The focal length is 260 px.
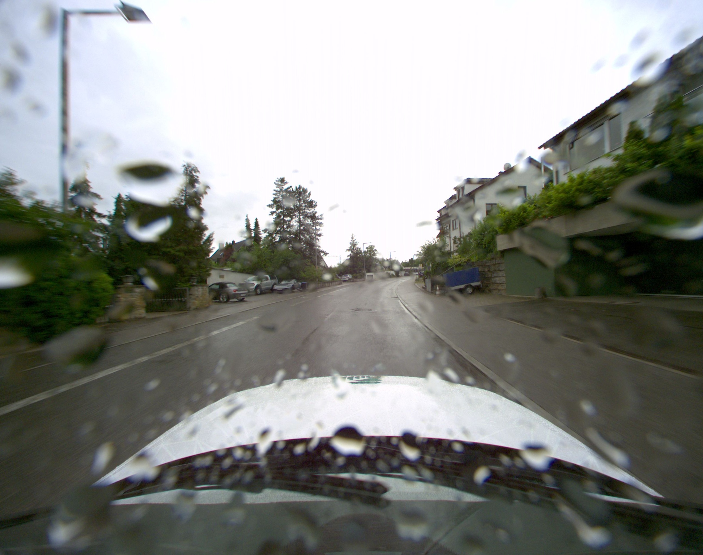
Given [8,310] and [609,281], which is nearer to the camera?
[8,310]

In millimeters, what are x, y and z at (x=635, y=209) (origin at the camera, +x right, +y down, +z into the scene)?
(8323, -1940, 7834)

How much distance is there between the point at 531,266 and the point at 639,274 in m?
3.64

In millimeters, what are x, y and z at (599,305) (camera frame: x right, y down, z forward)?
(7942, 945, 8601)

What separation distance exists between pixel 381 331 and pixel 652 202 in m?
8.40

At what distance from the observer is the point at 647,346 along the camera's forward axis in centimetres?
455

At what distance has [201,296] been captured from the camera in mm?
14133

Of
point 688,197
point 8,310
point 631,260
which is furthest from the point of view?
point 631,260

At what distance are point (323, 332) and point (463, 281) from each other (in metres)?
12.9

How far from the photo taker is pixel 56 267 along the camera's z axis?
18.8ft

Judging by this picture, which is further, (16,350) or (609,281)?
(609,281)

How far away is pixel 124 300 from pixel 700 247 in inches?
790

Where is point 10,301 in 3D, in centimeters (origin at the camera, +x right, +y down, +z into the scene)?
(-647, 48, 493)

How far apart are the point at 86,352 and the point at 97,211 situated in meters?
14.1

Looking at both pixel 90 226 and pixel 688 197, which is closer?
pixel 90 226

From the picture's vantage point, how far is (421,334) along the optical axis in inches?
284

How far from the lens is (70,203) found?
6485mm

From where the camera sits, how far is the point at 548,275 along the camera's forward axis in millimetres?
11852

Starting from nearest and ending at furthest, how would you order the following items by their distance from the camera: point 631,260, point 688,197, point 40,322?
point 40,322 → point 688,197 → point 631,260

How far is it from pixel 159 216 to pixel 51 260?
10.0 m

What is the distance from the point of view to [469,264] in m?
20.7

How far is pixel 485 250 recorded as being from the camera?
18973 millimetres

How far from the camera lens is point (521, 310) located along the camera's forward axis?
922 centimetres
